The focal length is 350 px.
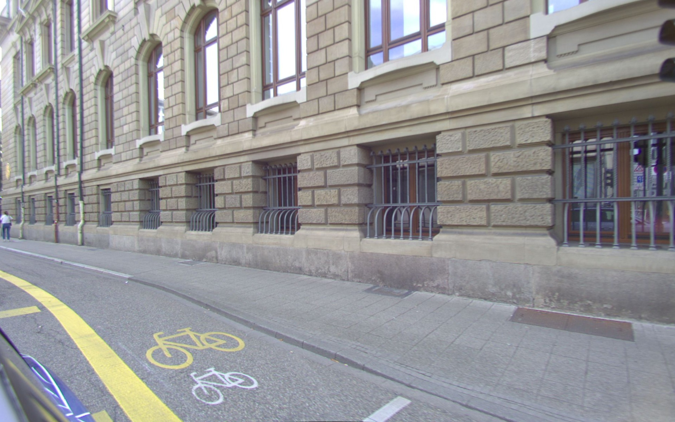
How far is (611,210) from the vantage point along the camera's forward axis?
517 cm

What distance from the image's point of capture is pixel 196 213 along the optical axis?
432 inches

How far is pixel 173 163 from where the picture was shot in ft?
36.5

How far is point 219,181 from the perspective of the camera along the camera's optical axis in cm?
967

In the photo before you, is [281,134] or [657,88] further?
[281,134]

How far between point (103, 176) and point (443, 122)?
14.5 meters

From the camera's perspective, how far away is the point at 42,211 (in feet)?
66.1

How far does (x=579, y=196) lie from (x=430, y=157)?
7.54ft

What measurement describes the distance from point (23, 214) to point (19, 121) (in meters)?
6.19

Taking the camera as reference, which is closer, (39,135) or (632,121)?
(632,121)

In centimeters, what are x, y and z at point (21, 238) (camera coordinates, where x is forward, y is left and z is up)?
(2286, 2027, -181)

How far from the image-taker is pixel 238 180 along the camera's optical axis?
9.17 m

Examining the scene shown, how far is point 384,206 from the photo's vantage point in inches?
291

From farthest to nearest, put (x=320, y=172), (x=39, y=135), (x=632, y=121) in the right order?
1. (x=39, y=135)
2. (x=320, y=172)
3. (x=632, y=121)

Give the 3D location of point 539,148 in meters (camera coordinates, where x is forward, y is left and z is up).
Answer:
(4.94, -2.91, 0.84)

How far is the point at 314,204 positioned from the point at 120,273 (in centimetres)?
547

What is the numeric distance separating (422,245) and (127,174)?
39.6 ft

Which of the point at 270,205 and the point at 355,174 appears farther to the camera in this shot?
the point at 270,205

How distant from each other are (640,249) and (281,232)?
21.6 feet

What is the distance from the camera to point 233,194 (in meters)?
9.40

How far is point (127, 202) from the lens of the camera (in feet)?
44.0

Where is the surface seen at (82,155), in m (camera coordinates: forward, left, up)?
(16.48, 11.74, 2.46)

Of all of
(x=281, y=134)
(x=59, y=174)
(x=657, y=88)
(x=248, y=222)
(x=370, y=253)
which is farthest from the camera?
(x=59, y=174)
